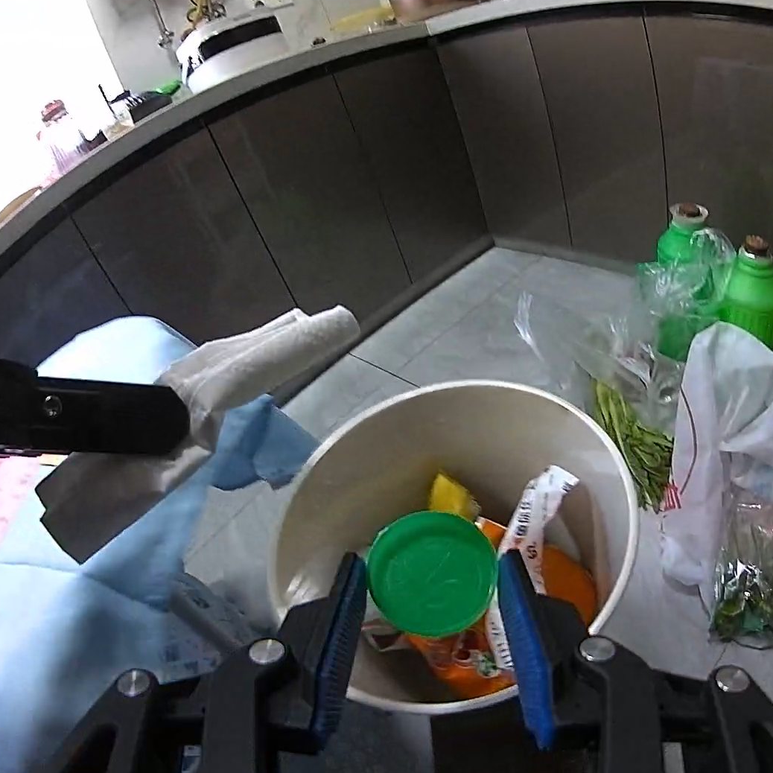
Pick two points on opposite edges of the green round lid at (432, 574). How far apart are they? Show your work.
Actual size ≈ 3.6 cm
Edges: (432, 511), (432, 637)
Apparent size = 637 - 511 = 126 px
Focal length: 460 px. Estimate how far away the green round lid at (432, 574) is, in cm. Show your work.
Depth = focal length · actual size / apparent size = 460 · 3.6 / 126 = 13.1 cm
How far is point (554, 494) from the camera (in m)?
0.267
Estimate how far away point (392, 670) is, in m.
0.300
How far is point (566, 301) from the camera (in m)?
1.130
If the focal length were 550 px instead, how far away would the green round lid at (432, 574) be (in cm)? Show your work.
Depth = focal length · actual size / apparent size = 550 · 3.6 / 126 = 15.7 cm
